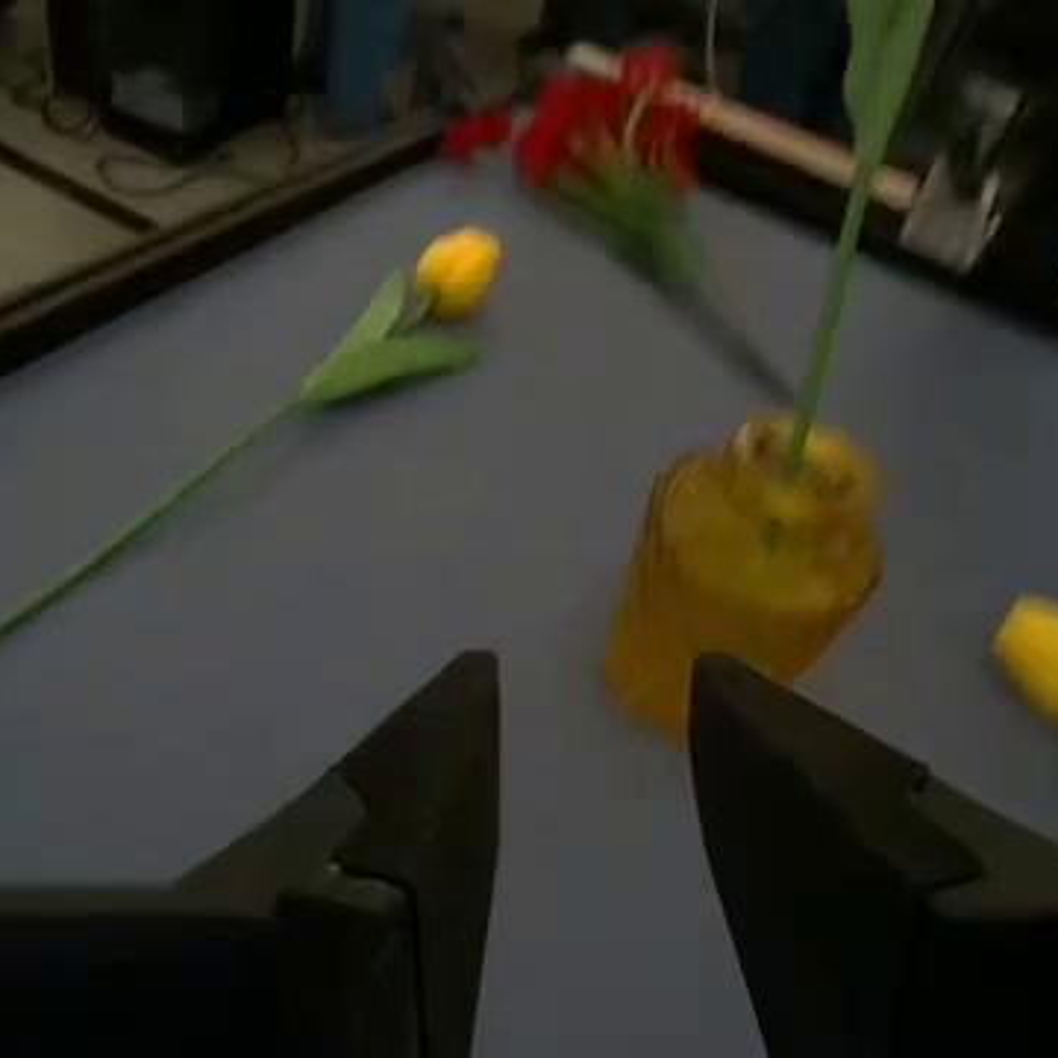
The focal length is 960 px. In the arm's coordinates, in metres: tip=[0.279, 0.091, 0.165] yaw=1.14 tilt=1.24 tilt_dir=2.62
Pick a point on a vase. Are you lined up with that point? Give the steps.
Vase: pixel (756, 559)
Going straight down, the gripper lands: below the image
Offset right in the image ≈ 0.081 m
Offset up in the image ≈ 0.136 m
Image right, in the arm's axes = (cos(yaw), sin(yaw)) = (cos(1.14), sin(1.14)) = (0.418, 0.909)
Image up, in the arm's axes = (-sin(yaw), cos(yaw)) = (-0.909, 0.418)
Move = offset right × image right + offset up × image up = 0.081 × (0.418, 0.909) + 0.136 × (-0.909, 0.418) = (-0.090, 0.130) m
Goal = tip + move = (0.279, 0.091) + (-0.090, 0.130) = (0.189, 0.221) m
Length of the move = √((-0.090)² + 0.130²) = 0.158 m
Lined up (within 0.02 m)? 0.158 ≥ 0.02, so no
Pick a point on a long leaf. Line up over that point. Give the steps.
Long leaf: pixel (377, 365)
Going straight down, the gripper lands: below the image
Offset right in the image ≈ -0.038 m
Offset up in the image ≈ 0.299 m
Image right, in the arm's axes = (cos(yaw), sin(yaw)) = (cos(1.14), sin(1.14)) = (0.418, 0.909)
Image up, in the arm's axes = (-sin(yaw), cos(yaw)) = (-0.909, 0.418)
Move = offset right × image right + offset up × image up = -0.038 × (0.418, 0.909) + 0.299 × (-0.909, 0.418) = (-0.288, 0.090) m
Goal = tip + move = (0.279, 0.091) + (-0.288, 0.090) = (-0.009, 0.181) m
Length of the move = √((-0.288)² + 0.090²) = 0.302 m
Lined up before the move (within 0.02 m)? 0.302 ≥ 0.02, so no
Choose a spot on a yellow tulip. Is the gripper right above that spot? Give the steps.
Yellow tulip: pixel (456, 268)
Going straight down, the gripper lands: below the image
Offset right in the image ≈ -0.011 m
Offset up in the image ≈ 0.369 m
Image right, in the arm's axes = (cos(yaw), sin(yaw)) = (cos(1.14), sin(1.14)) = (0.418, 0.909)
Image up, in the arm's axes = (-sin(yaw), cos(yaw)) = (-0.909, 0.418)
Move = offset right × image right + offset up × image up = -0.011 × (0.418, 0.909) + 0.369 × (-0.909, 0.418) = (-0.340, 0.144) m
Goal = tip + move = (0.279, 0.091) + (-0.340, 0.144) = (-0.061, 0.235) m
Length of the move = √((-0.340)² + 0.144²) = 0.369 m
Lined up (within 0.02 m)? 0.369 ≥ 0.02, so no
